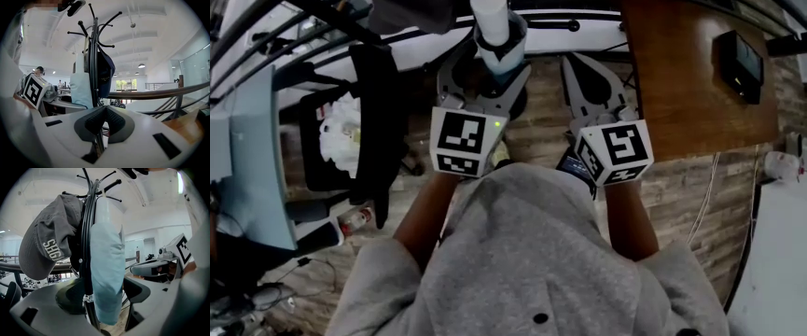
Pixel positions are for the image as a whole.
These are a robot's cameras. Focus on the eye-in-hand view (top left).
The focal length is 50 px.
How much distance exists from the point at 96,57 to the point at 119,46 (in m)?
3.813

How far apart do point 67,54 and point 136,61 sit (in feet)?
19.725

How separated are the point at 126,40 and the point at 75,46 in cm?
329.7

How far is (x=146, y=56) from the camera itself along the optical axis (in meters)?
3.199

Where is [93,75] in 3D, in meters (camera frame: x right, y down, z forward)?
(-0.056, -0.036, 0.226)

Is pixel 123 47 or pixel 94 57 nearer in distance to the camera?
pixel 94 57

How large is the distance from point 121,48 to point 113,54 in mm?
834

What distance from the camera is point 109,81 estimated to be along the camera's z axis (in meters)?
0.254

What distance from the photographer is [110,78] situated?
25.3cm

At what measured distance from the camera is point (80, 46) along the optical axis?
2.562m

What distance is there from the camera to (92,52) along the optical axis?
0.222 meters

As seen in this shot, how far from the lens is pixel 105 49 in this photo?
3.357 m

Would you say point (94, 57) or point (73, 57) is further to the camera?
point (73, 57)

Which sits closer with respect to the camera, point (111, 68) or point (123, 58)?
point (111, 68)

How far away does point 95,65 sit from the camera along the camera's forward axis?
22.6cm

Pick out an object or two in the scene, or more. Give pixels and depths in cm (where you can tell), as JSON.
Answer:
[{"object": "curved handrail", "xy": [157, 92]}, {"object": "dark blue cap", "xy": [105, 70], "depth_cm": 24.9}]

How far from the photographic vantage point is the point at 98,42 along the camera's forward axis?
24.0cm

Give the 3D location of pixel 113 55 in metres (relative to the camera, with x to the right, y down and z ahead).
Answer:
(0.680, -2.391, 3.928)
